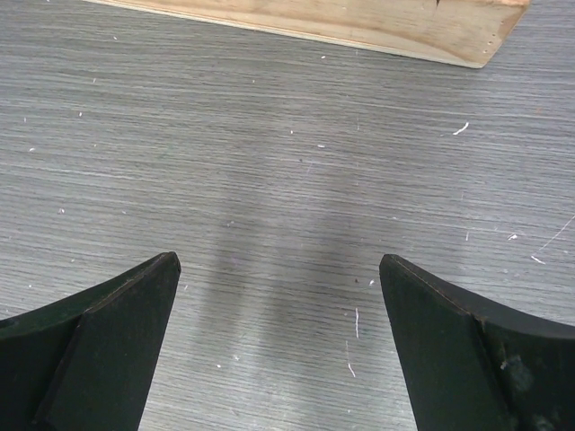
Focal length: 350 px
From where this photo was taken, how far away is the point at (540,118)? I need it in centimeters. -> 21.7
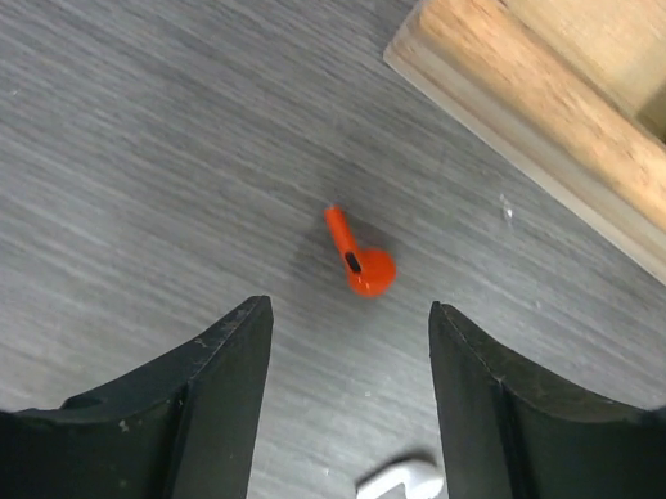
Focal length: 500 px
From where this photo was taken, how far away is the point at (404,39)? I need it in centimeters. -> 12.7
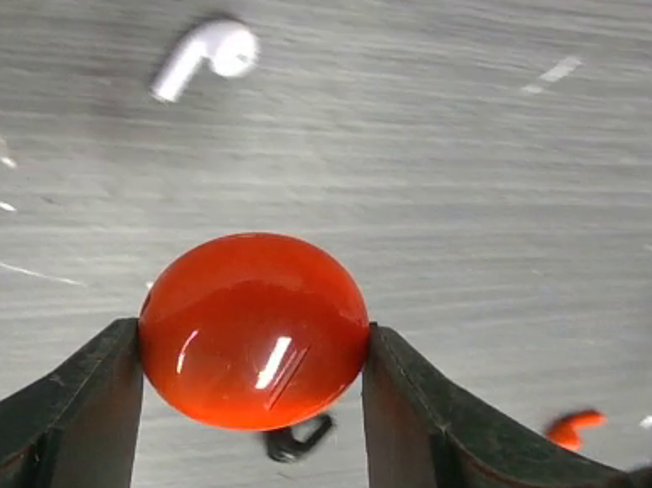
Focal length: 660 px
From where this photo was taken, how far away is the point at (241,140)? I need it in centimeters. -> 21.0
